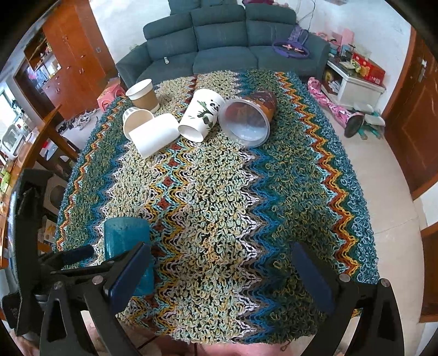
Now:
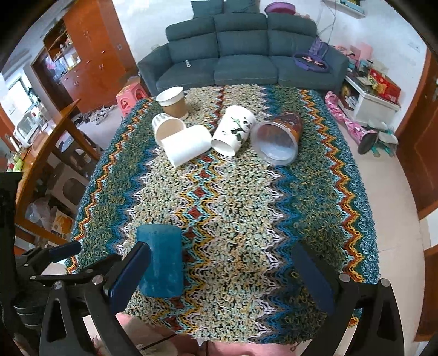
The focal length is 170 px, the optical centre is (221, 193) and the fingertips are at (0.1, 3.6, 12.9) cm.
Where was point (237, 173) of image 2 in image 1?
[207, 158]
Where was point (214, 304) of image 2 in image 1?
[190, 302]
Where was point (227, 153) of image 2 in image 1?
[196, 138]
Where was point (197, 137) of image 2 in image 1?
[164, 125]
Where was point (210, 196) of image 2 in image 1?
[179, 184]
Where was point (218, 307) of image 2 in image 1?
[194, 305]
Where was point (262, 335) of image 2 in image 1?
[246, 335]
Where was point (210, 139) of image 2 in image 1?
[177, 126]
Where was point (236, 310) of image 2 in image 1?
[213, 307]
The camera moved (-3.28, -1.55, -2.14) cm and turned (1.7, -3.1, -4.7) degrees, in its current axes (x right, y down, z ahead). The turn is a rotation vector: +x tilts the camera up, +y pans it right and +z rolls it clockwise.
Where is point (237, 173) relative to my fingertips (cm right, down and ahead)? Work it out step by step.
Match in image 1: (207, 158)
Lens distortion: small
With the camera's turn undone = (207, 158) rotated by (-1.7, 3.1, 4.7) degrees = (219, 163)
Disparity in x = 219 - 237 = -18 px
Pixels from centre = 219 - 221 = -2 px
Depth = (focal length * move right - pixels from centre * move ahead) / disparity = (170 * (-3.28) - (-2) * (-2.14)) / (-18) = (-557.6 - 4.28) / (-18) = -561.88 / (-18) = 31.2 cm
Right of the camera = (x - centre x) * depth / focal length = (237 - 221) * 31.2 / 170 = 2.9 cm
Down from the camera = (y - centre y) * depth / focal length = (173 - 193) * 31.2 / 170 = -3.7 cm
Offset = (right, down, depth) - fingertips = (2.9, -3.7, 31.2) - (0.1, 3.6, 12.9) = (2.8, -7.3, 18.3) cm
If I closed now, would that point be between the fingertips? no
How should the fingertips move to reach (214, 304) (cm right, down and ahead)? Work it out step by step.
Match in image 1: (190, 302)
Lens distortion: too large to triangulate
Depth by eye ≈ 20.4 cm
Right of the camera ≈ -1.0 cm
Down from the camera ≈ 15.9 cm
Offset = (right, down, depth) - fingertips = (-1.0, 15.9, 20.4) - (0.1, 3.6, 12.9) = (-1.1, 12.3, 7.5) cm
If I closed now, would that point be between the fingertips? no
